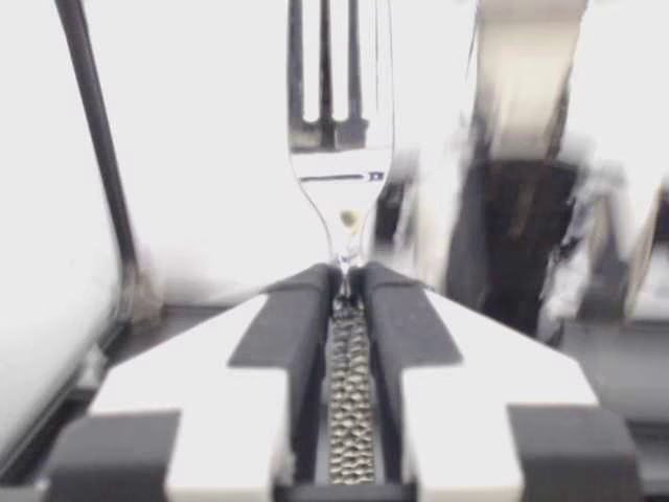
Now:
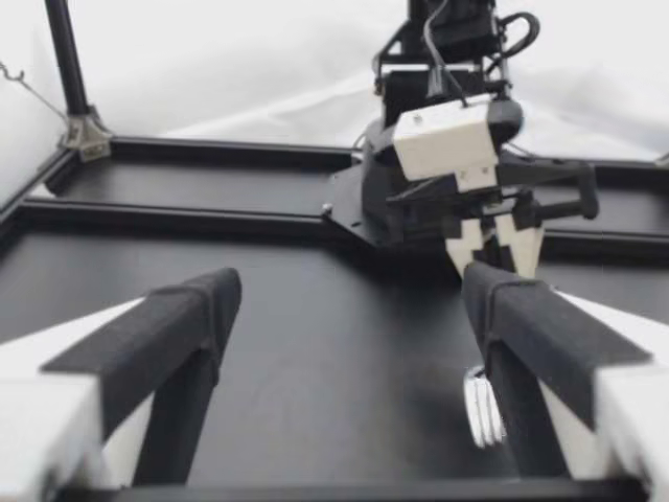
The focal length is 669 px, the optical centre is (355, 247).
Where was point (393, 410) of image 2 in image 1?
out of view
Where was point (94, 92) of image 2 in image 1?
[146, 258]
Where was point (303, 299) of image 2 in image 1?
out of view
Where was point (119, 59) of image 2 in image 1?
[171, 225]
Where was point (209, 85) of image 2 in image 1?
[261, 244]
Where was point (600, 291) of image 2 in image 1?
out of view
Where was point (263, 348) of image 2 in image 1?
out of view
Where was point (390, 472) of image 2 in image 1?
out of view
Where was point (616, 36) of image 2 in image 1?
out of view
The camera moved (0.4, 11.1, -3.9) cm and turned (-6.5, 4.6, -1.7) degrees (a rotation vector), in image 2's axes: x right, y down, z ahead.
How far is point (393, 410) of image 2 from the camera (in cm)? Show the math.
In image 1: out of view, so can't triangulate
Depth ~ 47.9 cm
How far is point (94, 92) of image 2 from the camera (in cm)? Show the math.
In image 1: (146, 258)
Lens distortion: small
Without the rotation = (146, 258) rotated by (6.5, -4.6, 1.7) degrees = (85, 174)
Disparity in y = 174 - 92 = 82 px
Pixels from centre = 174 - 247 = -73 px
Depth = (focal length * move down - pixels from centre * move ahead) / disparity = (669 * 11.1 - (-73) * (-3.9)) / 82 = (7425.9 - 284.7) / 82 = 7141.2 / 82 = 87.1 cm
